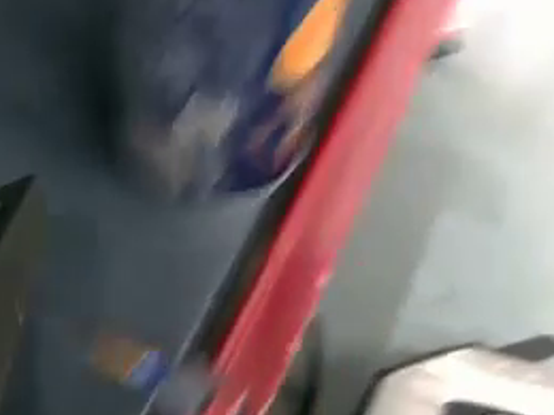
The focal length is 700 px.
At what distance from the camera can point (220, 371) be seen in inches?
8.34

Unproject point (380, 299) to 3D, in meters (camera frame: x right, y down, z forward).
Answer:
(0.177, 0.159, 1.201)

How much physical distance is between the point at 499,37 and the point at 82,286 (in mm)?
1399

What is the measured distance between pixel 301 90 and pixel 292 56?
19 millimetres

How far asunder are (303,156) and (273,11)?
8.6 centimetres

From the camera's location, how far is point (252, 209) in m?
0.234

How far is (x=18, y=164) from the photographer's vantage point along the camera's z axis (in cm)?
23.1

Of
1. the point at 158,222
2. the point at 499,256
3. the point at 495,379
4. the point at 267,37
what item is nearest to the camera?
the point at 267,37

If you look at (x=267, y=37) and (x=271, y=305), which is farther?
(x=271, y=305)

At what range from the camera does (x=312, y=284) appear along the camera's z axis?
0.256 metres

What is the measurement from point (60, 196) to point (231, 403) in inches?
3.40

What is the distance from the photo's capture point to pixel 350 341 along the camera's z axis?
116.1cm

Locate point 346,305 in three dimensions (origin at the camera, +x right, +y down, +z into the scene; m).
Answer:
(0.117, 0.168, 1.184)

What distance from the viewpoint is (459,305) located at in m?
1.225

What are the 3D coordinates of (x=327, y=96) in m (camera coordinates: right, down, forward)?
(0.018, -0.040, 0.257)

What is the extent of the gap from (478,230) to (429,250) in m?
0.107

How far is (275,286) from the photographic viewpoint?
0.229 meters

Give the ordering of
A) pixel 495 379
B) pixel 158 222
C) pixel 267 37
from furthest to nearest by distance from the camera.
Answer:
1. pixel 495 379
2. pixel 158 222
3. pixel 267 37

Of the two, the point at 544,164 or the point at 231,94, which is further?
the point at 544,164

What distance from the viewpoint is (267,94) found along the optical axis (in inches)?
7.55

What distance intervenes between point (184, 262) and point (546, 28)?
57.32 inches

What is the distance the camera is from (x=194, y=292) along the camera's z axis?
21.9 centimetres

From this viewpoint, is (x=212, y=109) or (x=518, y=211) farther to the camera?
(x=518, y=211)
